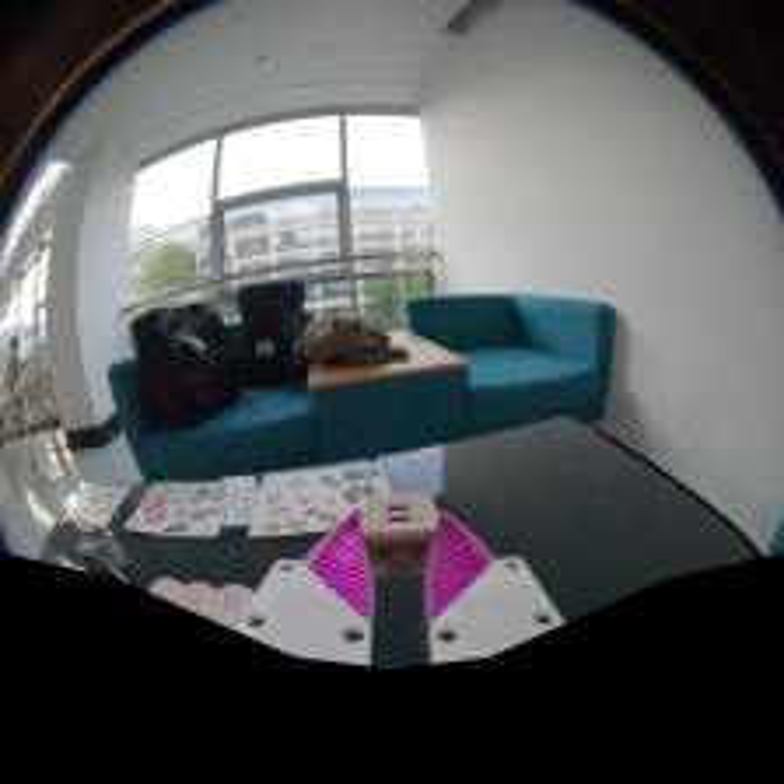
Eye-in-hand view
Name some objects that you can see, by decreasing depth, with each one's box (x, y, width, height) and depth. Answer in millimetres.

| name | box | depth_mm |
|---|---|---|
| teal sofa | [108, 294, 504, 189] | 1225 |
| black bag | [238, 280, 70, 105] | 1160 |
| brown cloth bag | [294, 315, 116, 53] | 895 |
| black bag | [133, 304, 109, 126] | 774 |
| sticker sheet | [248, 462, 140, 74] | 443 |
| sticker sheet | [126, 480, 108, 59] | 396 |

